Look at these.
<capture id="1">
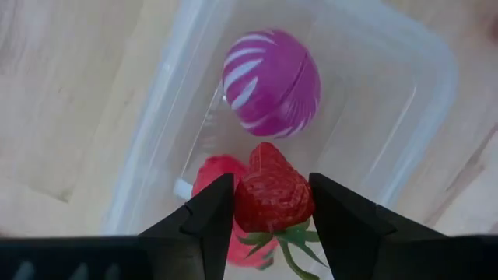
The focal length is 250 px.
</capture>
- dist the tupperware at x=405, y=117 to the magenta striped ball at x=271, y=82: 10.3 centimetres
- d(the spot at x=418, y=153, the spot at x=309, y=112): 9.5 centimetres
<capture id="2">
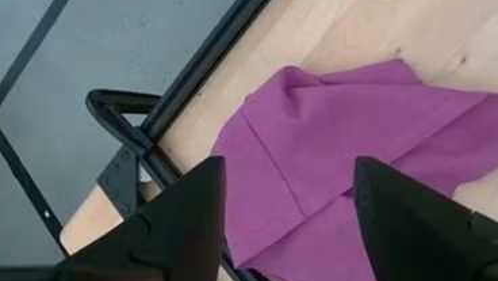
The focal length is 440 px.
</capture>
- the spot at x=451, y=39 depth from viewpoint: 34.7 centimetres
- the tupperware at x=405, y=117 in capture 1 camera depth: 16.2 centimetres
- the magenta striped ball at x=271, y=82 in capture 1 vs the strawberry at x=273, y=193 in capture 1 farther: the magenta striped ball
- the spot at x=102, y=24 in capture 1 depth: 15.0 centimetres
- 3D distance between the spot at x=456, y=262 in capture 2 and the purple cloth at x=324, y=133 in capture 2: 30.0 centimetres
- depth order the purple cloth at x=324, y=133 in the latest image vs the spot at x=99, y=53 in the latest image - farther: the spot at x=99, y=53 in the latest image
